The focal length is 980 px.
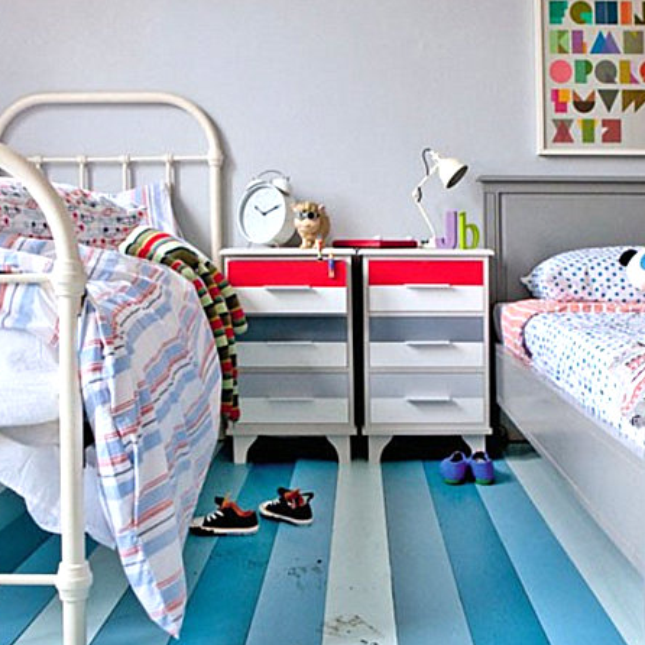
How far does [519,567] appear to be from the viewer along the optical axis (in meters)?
2.02

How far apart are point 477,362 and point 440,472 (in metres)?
0.39

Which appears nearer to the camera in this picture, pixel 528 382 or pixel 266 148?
pixel 528 382

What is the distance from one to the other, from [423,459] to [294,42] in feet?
5.04

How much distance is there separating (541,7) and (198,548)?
2.31 metres

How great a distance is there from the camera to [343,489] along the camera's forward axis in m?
2.78

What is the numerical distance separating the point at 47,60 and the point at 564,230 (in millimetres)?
1925

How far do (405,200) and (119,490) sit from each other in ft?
7.28

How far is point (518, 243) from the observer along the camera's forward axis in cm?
345

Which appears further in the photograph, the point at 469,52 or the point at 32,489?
the point at 469,52

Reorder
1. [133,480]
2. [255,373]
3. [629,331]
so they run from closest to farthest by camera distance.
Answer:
[133,480] → [629,331] → [255,373]

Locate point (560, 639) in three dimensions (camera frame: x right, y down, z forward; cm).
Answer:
(40, 54, 162)

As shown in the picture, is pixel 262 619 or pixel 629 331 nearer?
pixel 262 619

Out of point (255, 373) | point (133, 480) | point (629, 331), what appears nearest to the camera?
point (133, 480)

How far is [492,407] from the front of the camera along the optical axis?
11.1 feet

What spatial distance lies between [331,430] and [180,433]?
128cm

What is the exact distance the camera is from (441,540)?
224 cm

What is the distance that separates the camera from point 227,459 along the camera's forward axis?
3259 millimetres

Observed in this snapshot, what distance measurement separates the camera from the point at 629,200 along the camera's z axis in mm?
3443

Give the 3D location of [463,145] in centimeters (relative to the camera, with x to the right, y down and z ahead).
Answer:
(50, -63, 352)

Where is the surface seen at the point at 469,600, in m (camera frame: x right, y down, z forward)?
(0.28, 0.53, 1.83)

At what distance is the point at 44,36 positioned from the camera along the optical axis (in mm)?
3537

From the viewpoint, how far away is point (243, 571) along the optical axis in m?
2.03
